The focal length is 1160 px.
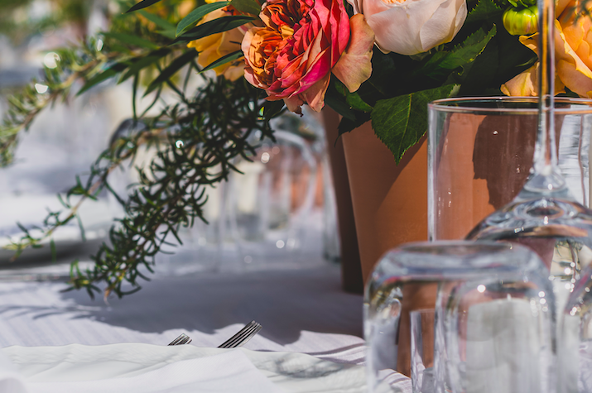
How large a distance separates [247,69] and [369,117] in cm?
10

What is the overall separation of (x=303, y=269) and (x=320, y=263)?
3 cm

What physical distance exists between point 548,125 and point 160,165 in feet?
1.64

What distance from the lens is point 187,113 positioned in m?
1.08

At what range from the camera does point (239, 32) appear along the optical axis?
903 mm

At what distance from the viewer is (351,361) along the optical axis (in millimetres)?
896

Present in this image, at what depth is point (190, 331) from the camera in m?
0.99

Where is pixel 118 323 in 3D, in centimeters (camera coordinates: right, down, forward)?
(-15, 11, 101)

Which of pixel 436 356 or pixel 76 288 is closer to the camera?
pixel 436 356

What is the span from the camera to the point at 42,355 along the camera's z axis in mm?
810

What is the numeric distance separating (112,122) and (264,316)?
0.77m

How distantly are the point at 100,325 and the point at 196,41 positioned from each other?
0.26m

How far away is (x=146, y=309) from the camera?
106 centimetres

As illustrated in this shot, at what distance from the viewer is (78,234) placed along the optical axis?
123 cm

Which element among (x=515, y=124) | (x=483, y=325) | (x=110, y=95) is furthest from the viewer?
(x=110, y=95)

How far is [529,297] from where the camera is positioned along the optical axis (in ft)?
2.08

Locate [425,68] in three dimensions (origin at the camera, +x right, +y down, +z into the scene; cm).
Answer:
(9, -9, 85)

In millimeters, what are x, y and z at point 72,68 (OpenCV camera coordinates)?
(-221, -127, 1131)

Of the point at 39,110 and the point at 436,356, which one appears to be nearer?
the point at 436,356

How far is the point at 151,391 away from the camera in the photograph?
748mm

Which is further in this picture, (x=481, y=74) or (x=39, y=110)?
(x=39, y=110)

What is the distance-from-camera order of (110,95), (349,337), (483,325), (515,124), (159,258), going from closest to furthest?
(483,325) → (515,124) → (349,337) → (159,258) → (110,95)

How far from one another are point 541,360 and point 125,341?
41cm
